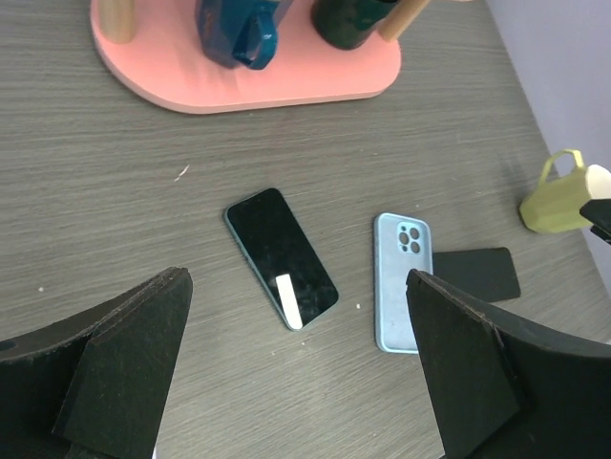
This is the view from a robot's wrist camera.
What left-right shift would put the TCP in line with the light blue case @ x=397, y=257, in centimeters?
11.8 cm right
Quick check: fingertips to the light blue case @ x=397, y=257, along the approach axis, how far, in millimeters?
191 mm
